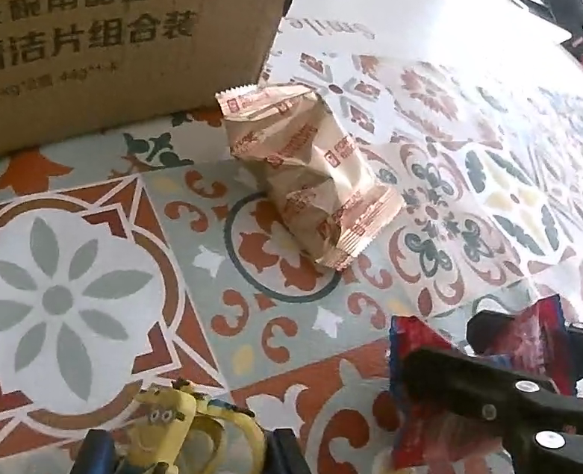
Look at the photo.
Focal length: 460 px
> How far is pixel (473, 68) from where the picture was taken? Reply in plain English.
15.9 in, roughly.
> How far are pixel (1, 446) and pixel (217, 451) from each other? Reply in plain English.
They're about 2.7 in apart.
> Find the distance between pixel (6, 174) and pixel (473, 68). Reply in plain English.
They're about 16.0 in apart.
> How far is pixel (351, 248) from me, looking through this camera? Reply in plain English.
About 7.4 in from the camera.
